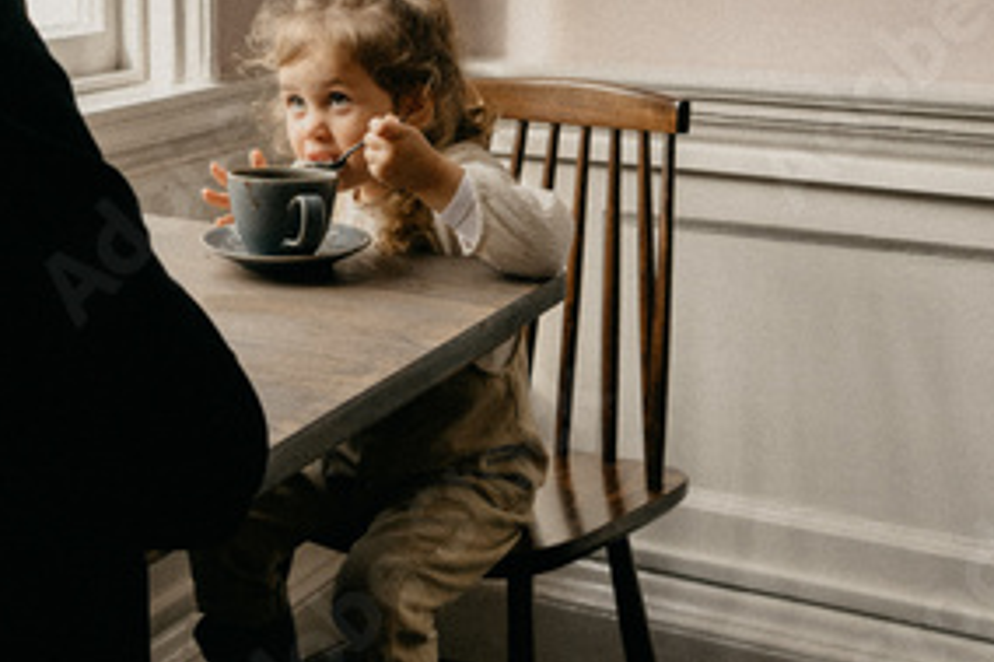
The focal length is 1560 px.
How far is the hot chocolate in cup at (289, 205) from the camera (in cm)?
154.4
